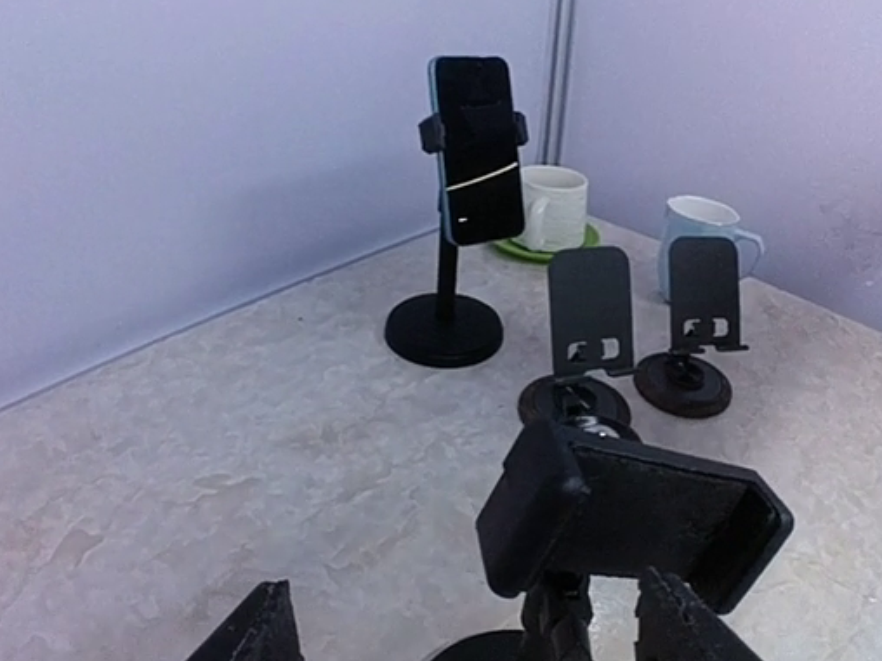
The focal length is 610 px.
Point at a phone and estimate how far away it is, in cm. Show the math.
Location: (471, 89)
Edge pixels: (468, 58), (485, 241)
Size in pixels = sqrt((485 - 468)^2 + (241 - 58)^2) = 184 px
Physical size: about 14.2 cm
Distance = focal length * physical size / size in pixels = 610 * 14.2 / 184 = 47.1 cm
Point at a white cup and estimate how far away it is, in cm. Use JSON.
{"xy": [556, 191], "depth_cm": 71.1}
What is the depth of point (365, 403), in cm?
49.9
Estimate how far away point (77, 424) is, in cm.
44.1
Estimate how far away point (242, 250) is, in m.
0.626
